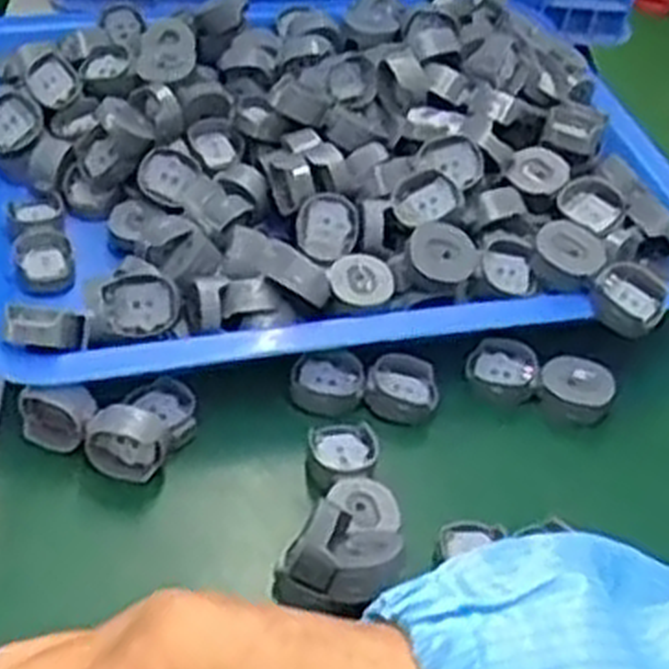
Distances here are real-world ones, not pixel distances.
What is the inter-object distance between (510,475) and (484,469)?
0.01 meters

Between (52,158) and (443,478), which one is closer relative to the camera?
(443,478)

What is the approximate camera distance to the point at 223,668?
266mm

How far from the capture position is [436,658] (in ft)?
0.92

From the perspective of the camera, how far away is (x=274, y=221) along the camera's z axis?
49.5cm

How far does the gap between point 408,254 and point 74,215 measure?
0.517 feet

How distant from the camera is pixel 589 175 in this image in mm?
505

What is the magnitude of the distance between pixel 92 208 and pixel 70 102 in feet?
0.19

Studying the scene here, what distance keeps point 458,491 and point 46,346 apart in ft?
0.54

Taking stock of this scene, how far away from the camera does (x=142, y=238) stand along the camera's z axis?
48.1 cm

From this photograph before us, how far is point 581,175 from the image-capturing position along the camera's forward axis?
19.95 inches

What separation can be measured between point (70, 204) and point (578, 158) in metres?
0.23

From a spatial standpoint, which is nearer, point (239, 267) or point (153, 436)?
point (153, 436)

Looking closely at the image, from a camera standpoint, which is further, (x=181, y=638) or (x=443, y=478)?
(x=443, y=478)

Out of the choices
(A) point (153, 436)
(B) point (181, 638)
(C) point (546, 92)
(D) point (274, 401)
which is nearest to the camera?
(B) point (181, 638)

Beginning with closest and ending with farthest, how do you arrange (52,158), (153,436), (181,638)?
(181,638) < (153,436) < (52,158)

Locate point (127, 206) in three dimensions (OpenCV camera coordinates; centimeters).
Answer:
(-9.2, -5.7, 49.5)

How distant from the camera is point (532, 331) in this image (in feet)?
1.51

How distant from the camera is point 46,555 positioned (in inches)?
15.34

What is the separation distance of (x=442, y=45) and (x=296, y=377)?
195 mm

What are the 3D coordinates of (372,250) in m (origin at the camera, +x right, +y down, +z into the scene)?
(0.015, -0.034, 0.462)

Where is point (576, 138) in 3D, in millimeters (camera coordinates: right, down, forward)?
(109, -89, 512)

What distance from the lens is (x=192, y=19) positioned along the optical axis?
1.843 ft
